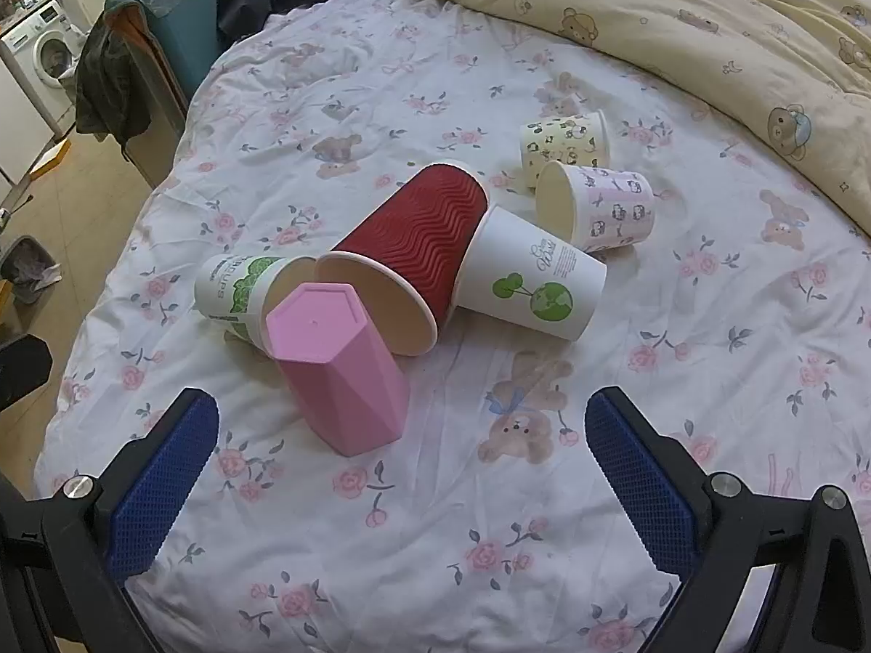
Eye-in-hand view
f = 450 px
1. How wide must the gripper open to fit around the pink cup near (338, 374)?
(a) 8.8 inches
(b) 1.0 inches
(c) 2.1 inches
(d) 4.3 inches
c
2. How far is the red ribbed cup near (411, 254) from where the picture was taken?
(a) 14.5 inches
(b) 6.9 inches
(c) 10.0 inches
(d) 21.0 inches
c
